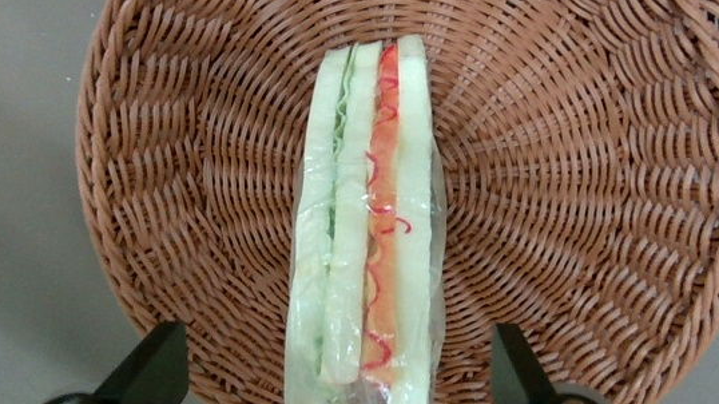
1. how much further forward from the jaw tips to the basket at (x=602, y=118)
The gripper's remaining advance to be level with the basket at (x=602, y=118) is 8.8 centimetres.
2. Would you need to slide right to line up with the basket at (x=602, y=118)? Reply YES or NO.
YES
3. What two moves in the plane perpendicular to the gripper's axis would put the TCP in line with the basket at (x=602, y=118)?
The sideways and vertical offset from the gripper's axis to the basket at (x=602, y=118) is 11.5 centimetres to the right and 6.0 centimetres up.
